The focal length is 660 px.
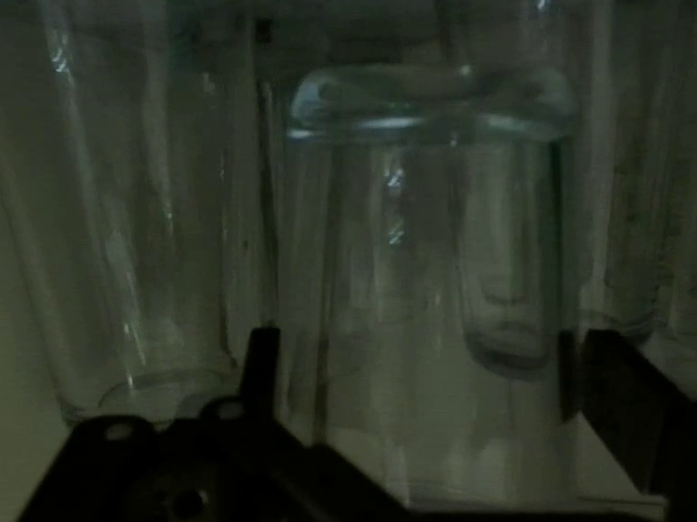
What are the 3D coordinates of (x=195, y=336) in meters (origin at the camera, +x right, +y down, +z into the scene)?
(-0.054, 0.027, 0.229)

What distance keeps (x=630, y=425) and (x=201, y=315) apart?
0.14m

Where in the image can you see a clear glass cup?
(428, 286)

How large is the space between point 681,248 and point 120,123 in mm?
251

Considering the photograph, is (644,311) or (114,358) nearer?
(114,358)

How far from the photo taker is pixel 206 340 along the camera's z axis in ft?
0.76

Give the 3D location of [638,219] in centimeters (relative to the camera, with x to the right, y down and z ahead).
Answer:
(13.0, -1.8, 30.8)

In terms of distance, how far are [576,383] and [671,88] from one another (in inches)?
6.49

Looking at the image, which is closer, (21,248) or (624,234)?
(21,248)

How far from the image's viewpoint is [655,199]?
0.999ft

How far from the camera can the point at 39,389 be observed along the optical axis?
0.21 meters

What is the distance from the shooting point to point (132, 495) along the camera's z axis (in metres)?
0.10

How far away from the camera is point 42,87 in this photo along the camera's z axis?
22.1 cm

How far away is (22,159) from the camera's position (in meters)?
0.21

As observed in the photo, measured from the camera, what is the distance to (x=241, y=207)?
0.25 meters

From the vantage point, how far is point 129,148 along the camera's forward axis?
21.2 cm

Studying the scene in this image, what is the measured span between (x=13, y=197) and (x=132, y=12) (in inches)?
2.75
